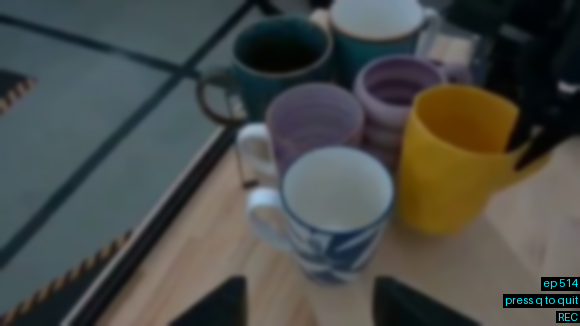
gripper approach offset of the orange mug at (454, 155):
20.1 cm
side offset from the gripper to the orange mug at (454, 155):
11.2 cm to the right
